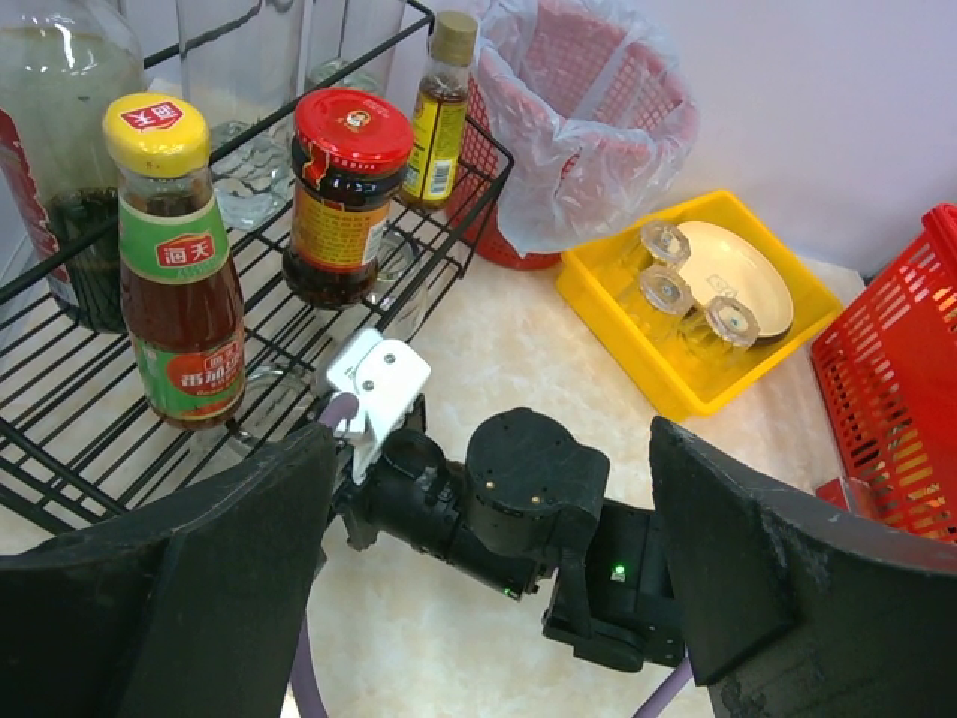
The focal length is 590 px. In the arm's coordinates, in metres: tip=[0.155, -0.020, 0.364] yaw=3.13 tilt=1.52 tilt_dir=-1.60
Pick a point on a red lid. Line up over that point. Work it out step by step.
Red lid: pixel (350, 127)
Spot straight below the gripper: (326, 665)
Error right in the image ≈ -0.058 m (measured parallel to the ground, though from here the point appears right of the landing spot)
Error up in the image ≈ 0.217 m
Image right, in the arm's axes = (cos(yaw), sin(yaw)) = (cos(3.13), sin(3.13)) = (-1.000, 0.012)
Image up, in the arm's axes = (-sin(yaw), cos(yaw)) = (-0.012, -1.000)
Move = error right · image right + error up · image up = -0.058 · (-1.000, 0.012) + 0.217 · (-0.012, -1.000) = (0.055, -0.218) m
Goal = tip + move = (0.155, -0.020) + (0.055, -0.218) = (0.210, -0.238) m
Distance to move = √(0.055² + (-0.218)²) = 0.225 m
Lined up to begin with (within 0.02 m)? 0.225 ≥ 0.02, so no
